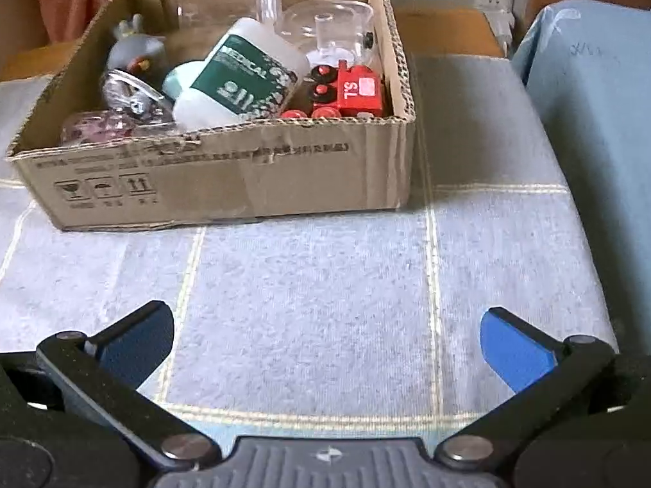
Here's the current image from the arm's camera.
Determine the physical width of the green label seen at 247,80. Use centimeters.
5.5 centimeters
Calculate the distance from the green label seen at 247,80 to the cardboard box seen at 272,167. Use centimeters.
7.1 centimeters
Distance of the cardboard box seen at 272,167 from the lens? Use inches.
10.5 inches
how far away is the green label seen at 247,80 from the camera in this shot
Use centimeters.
30.0 centimeters
